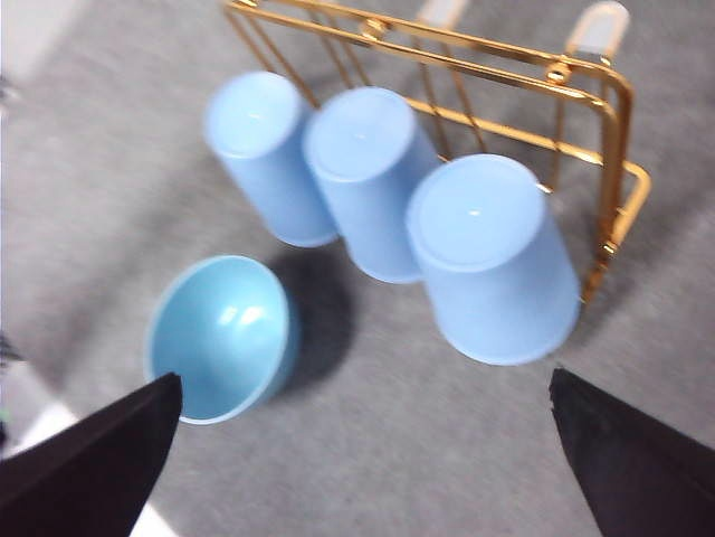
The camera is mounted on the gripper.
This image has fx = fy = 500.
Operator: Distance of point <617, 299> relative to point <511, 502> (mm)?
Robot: Around 139 millimeters.
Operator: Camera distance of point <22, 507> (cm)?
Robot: I'd say 7.3 centimeters.
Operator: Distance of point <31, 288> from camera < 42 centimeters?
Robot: No
